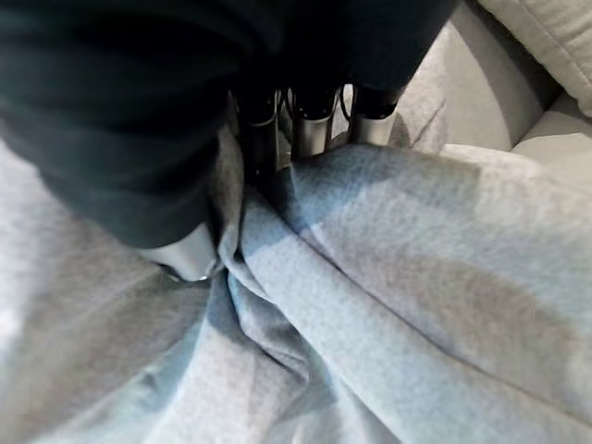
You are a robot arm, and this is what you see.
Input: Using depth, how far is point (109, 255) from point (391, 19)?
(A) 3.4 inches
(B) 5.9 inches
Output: A
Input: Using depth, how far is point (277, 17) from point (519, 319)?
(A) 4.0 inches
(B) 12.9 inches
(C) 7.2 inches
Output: A
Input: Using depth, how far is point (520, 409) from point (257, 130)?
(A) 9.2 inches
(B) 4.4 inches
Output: B
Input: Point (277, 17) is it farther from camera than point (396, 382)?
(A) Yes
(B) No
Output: B
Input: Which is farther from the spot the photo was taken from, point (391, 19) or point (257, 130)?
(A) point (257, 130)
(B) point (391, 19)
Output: A
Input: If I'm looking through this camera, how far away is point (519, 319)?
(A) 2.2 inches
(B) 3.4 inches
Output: B
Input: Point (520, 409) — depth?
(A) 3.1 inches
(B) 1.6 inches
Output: A
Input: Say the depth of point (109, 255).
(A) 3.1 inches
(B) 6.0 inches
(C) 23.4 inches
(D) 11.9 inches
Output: A
